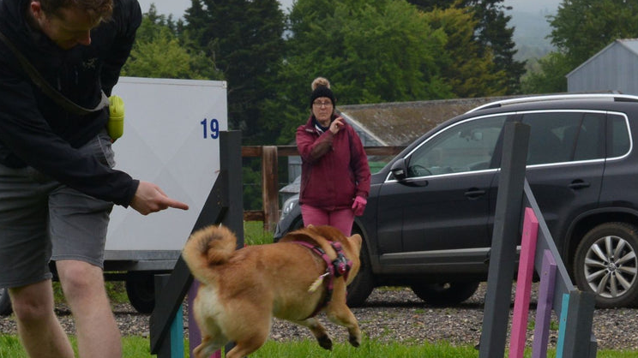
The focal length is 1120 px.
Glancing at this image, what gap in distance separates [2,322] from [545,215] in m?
4.88

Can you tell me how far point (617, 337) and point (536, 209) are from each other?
4.52m

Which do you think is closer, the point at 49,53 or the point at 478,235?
the point at 49,53

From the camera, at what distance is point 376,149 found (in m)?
16.5

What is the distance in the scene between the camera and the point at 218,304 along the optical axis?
3.86 metres

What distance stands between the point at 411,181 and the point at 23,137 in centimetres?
697

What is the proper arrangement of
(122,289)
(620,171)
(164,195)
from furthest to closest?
(122,289), (620,171), (164,195)

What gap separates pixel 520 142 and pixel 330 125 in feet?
18.2

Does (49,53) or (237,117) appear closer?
(49,53)

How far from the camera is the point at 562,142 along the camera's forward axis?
32.7 ft

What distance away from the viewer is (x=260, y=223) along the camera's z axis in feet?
49.5

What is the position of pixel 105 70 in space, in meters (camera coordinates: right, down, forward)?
(-0.81, -0.41, 4.25)

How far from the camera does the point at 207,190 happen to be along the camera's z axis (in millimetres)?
11165

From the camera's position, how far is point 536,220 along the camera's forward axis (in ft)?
12.2

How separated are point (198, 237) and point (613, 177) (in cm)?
636

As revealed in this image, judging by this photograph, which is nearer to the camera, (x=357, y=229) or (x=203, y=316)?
(x=203, y=316)

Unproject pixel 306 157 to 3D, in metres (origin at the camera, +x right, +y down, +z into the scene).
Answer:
(-0.10, -0.18, 9.31)

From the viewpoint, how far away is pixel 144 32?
75.3 m

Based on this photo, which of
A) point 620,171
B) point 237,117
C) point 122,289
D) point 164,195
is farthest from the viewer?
point 237,117

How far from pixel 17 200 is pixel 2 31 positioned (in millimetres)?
653

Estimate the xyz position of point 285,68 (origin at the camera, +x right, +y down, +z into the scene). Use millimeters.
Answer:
(-2208, -7200, 73009)

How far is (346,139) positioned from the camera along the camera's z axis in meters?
9.33

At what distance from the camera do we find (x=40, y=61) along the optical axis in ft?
13.0
